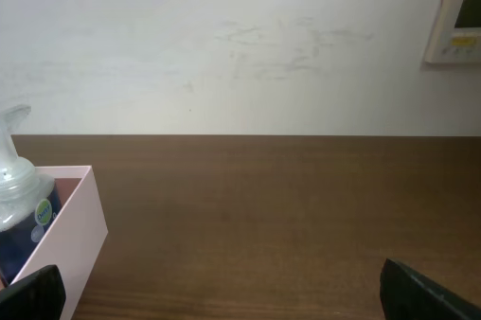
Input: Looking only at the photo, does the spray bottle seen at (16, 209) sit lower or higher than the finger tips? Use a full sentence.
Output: In the photo, the spray bottle seen at (16, 209) appears higher than the finger tips.
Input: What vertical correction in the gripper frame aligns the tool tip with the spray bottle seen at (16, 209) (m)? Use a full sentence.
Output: For the arm to point straight at the spray bottle seen at (16, 209), its up/down shift in the gripper's frame is 0.062 metres down.
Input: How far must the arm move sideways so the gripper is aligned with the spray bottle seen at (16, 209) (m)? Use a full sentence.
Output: The lateral shift required before the jaws line up with the spray bottle seen at (16, 209) is 0.159 metres left.
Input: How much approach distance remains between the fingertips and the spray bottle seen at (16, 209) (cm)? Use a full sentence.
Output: The approach-axis offset between the TCP and the spray bottle seen at (16, 209) is 13.9 centimetres.
